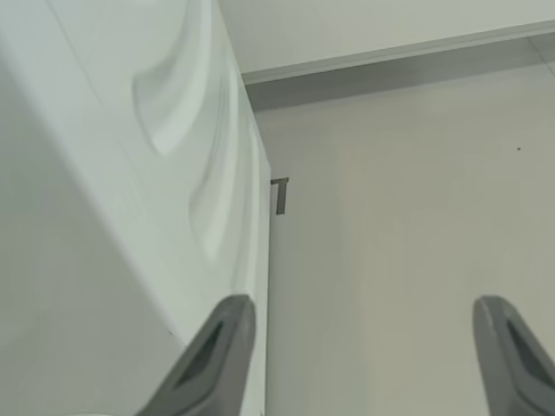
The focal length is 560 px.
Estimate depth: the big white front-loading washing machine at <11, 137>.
Approx. 25.5 centimeters

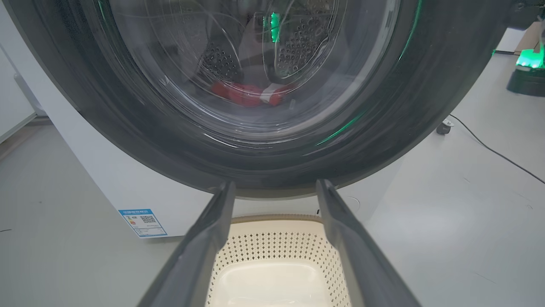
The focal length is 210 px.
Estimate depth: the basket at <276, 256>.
Approx. 40.5 centimeters

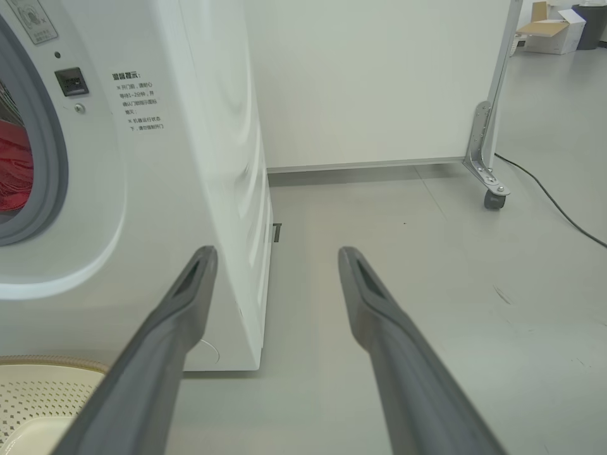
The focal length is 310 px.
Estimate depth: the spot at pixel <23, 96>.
Approx. 22.9 centimeters

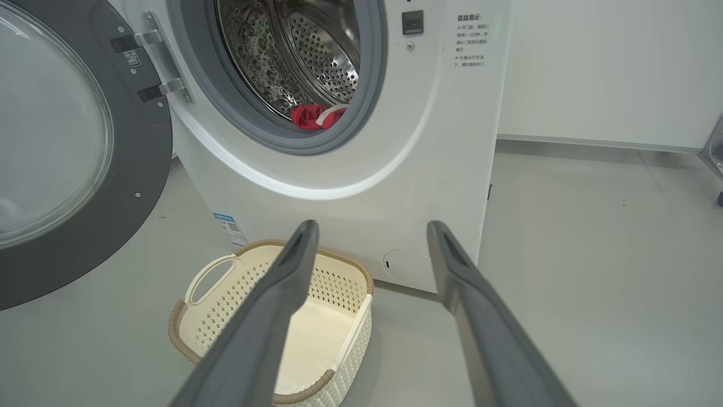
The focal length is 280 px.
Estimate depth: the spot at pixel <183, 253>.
Approx. 73.7 centimeters

